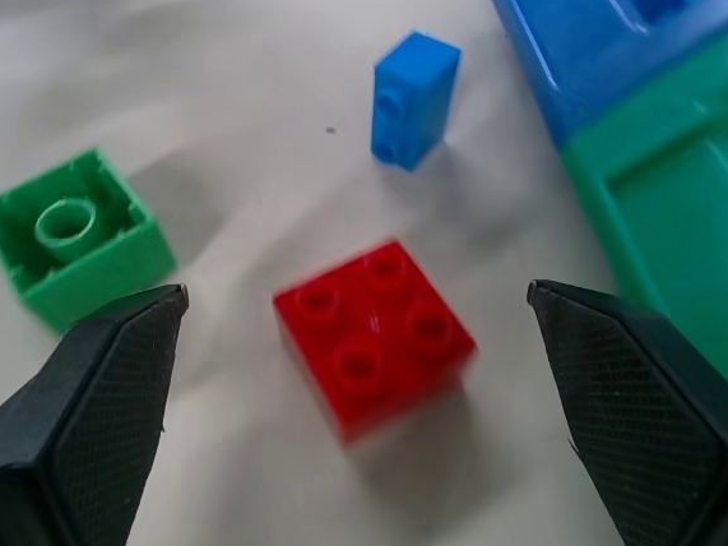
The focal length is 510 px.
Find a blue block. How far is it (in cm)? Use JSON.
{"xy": [416, 74], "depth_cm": 13.8}
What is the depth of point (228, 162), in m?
0.170
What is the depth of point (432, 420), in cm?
11.8
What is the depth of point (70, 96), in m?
0.188
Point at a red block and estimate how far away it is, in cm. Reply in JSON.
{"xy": [379, 342], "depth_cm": 10.6}
